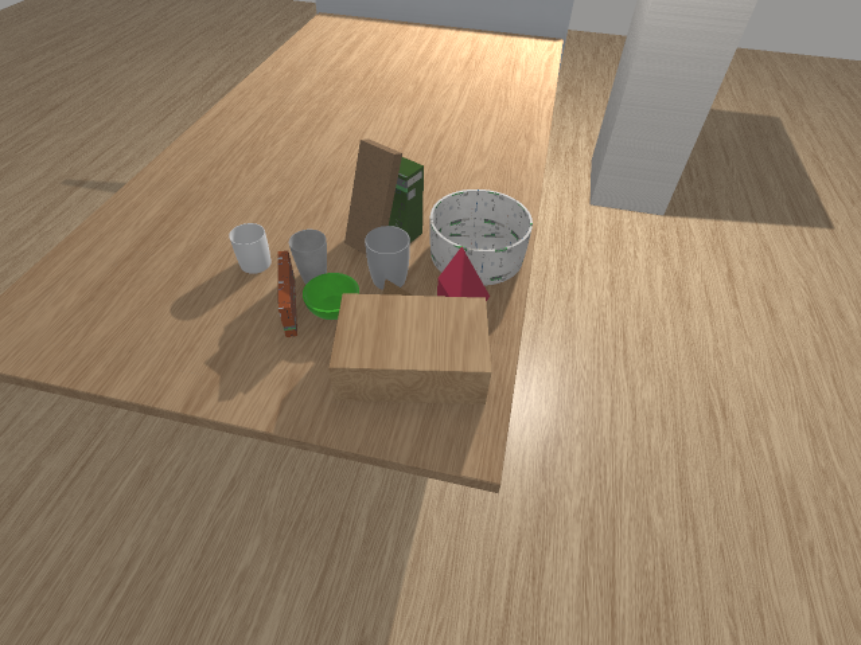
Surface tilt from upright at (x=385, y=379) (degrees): 0
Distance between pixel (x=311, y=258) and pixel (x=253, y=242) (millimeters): 124
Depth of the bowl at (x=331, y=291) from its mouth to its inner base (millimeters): 39
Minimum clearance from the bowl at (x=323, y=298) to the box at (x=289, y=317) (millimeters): 17
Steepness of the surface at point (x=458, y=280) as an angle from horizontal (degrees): 55
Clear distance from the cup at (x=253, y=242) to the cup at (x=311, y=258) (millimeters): 65
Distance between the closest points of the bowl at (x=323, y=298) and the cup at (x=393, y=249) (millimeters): 39
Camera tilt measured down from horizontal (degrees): 48
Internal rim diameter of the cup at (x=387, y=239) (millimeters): 78
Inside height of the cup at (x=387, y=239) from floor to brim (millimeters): 97
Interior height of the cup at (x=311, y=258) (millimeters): 87
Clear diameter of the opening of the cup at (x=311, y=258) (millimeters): 64
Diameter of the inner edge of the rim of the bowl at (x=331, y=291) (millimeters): 93
